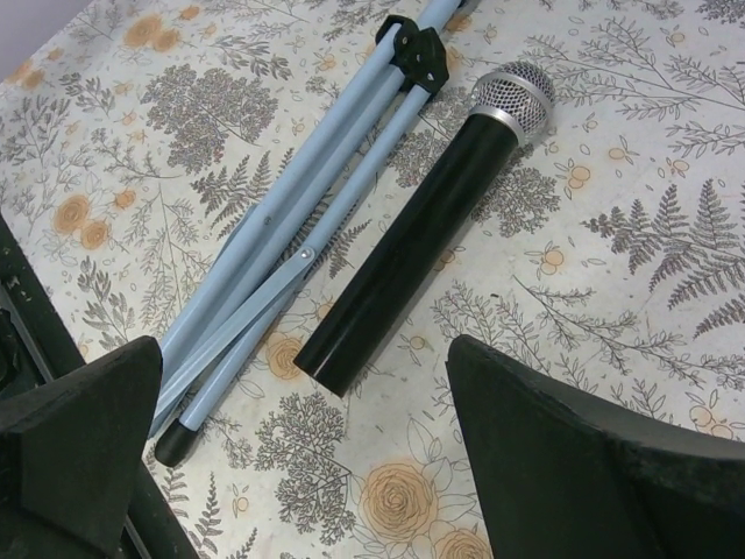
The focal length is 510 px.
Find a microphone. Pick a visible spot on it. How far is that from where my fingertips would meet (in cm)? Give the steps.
Where the fingertips would meet: pixel (303, 347), depth ≈ 14.9 cm
Microphone: pixel (512, 98), depth ≈ 29.0 cm
Forward = object depth - fingertip depth = 29.0 - 14.9 = 14.1 cm
Right of the fingertips ≈ 12.1 cm
Down from the fingertips ≈ -12.7 cm
Distance = √(forward² + right² + down²) = √(14.1² + 12.1² + (-12.7)²) = 22.5 cm
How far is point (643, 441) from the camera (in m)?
0.07
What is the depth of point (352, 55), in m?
0.41
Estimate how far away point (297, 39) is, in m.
0.44
